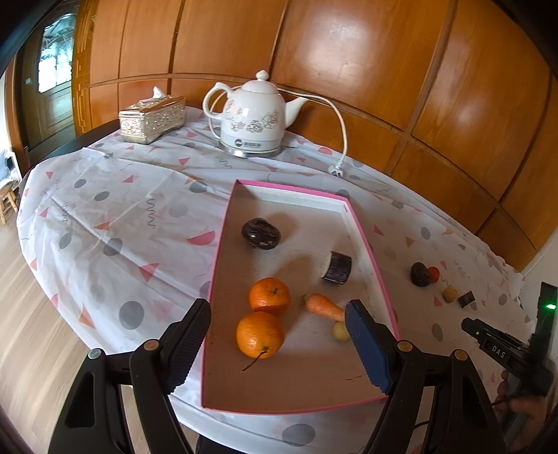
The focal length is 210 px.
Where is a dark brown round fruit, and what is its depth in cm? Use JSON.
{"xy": [258, 232], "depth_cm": 23.9}
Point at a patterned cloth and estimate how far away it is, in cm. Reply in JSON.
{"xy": [119, 224], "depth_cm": 24.1}
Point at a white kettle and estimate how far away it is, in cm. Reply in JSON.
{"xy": [254, 117], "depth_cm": 37.9}
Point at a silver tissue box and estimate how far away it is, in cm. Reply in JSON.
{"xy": [148, 118], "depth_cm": 38.5}
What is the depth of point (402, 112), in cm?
38.5
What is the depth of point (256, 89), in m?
0.362
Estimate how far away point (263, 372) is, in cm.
16.5
